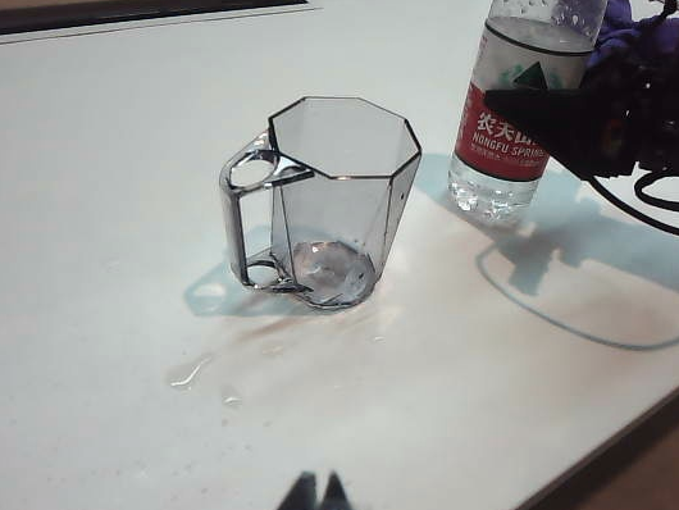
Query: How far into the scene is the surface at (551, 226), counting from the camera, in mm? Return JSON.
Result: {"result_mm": 434}
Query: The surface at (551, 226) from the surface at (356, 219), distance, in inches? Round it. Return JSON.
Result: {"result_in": 8}
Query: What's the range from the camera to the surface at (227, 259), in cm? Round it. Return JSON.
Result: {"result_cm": 37}
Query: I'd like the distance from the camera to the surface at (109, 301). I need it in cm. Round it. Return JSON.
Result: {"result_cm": 34}
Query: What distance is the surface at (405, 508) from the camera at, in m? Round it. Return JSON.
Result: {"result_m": 0.27}
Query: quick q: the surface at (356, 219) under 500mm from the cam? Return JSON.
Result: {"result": true}
